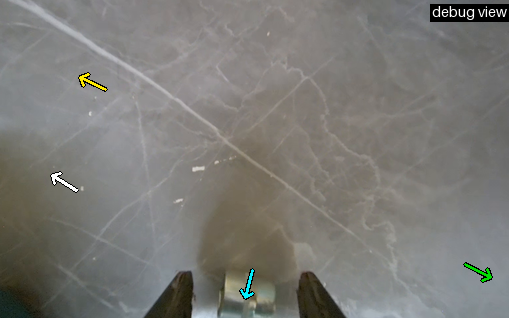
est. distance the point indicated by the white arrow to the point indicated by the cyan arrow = 11 centimetres
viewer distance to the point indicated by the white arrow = 10 centimetres
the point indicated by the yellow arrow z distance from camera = 11 centimetres
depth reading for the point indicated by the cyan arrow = 11 centimetres
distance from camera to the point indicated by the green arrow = 12 centimetres
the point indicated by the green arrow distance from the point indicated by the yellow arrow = 22 centimetres
